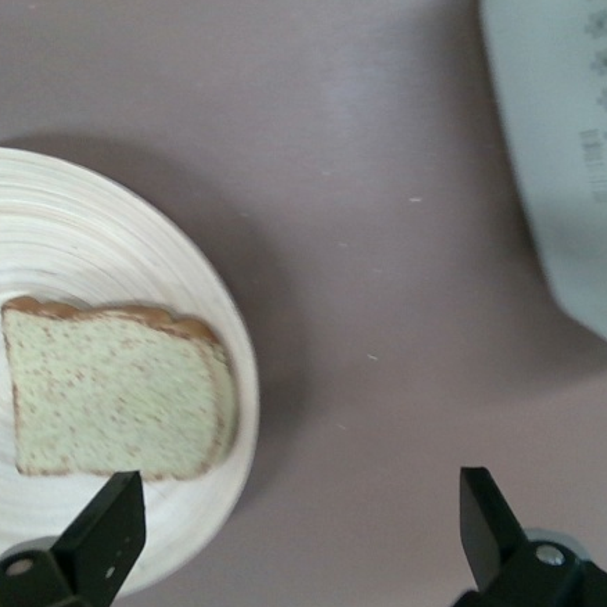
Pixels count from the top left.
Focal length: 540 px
Is there more horizontal room between the bread located at (126,388) and the right edge of the photo than between it and the left edge? yes
To get the bread located at (126,388) centred in the shot as soon as possible, should the camera turn left or right? left
